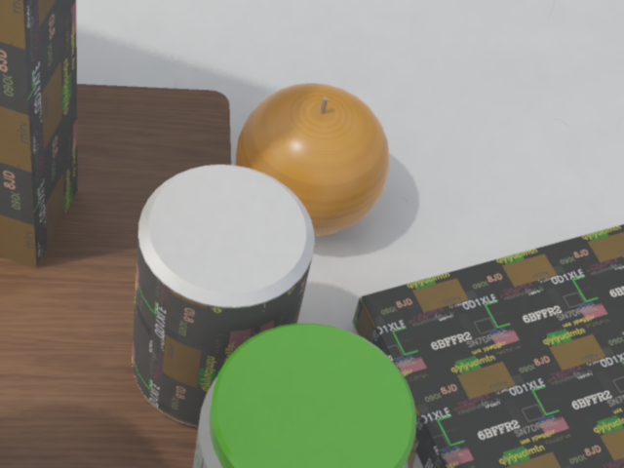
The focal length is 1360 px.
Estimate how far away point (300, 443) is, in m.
0.527
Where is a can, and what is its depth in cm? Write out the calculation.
Position in the image: (213, 278)
Endpoints: (136, 291), (301, 300)
Span in the image = sqrt((301 - 136)**2 + (300 - 291)**2) = 165 px
True span ~ 7.1 cm
Depth = focal length * true span / span in the image = 1360 * 7.1 / 165 = 58.5 cm
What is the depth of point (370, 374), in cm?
55.0
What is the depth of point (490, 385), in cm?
64.3
